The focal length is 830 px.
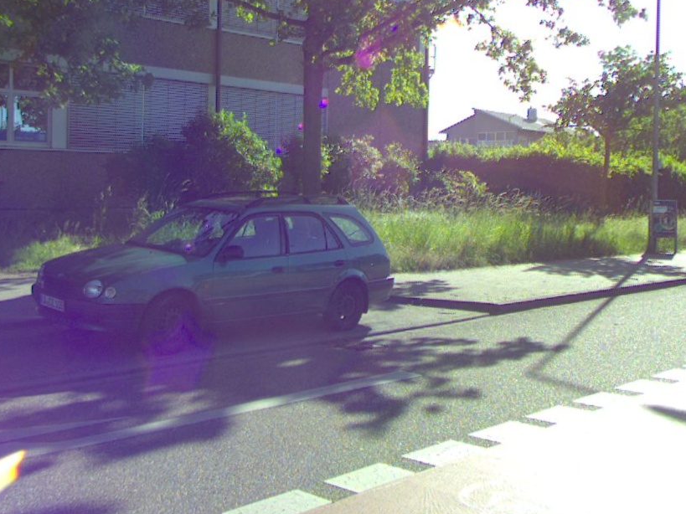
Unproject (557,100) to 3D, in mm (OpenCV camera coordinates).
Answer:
(6416, -4628, 26215)

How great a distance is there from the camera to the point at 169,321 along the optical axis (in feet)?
25.1

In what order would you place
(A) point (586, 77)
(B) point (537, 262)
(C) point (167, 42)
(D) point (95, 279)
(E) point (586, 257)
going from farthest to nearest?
1. (A) point (586, 77)
2. (C) point (167, 42)
3. (E) point (586, 257)
4. (B) point (537, 262)
5. (D) point (95, 279)

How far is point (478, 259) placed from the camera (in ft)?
54.4

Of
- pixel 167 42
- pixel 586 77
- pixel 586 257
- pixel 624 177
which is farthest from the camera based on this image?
pixel 624 177

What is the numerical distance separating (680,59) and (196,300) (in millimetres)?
20776

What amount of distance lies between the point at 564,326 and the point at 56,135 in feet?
49.8

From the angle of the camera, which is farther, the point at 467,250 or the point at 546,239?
the point at 546,239

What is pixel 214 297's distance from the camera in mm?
8025

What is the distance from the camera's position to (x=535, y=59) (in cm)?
1912

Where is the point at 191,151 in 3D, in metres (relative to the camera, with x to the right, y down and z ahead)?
(-3.25, -2.17, 17.44)

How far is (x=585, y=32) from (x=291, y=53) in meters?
12.4

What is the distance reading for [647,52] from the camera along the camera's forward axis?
25567mm

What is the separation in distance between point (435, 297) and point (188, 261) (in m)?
4.79

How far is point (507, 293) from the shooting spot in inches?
475

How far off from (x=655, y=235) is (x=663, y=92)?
384 cm

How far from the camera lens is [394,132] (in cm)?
3134

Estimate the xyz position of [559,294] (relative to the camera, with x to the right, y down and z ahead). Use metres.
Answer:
(3.07, 0.50, 12.65)

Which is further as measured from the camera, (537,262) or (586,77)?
(586,77)

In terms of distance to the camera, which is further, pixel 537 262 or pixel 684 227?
pixel 684 227

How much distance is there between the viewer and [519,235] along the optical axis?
18195mm

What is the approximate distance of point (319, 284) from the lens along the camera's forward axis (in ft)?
29.7

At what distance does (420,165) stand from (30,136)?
16351mm
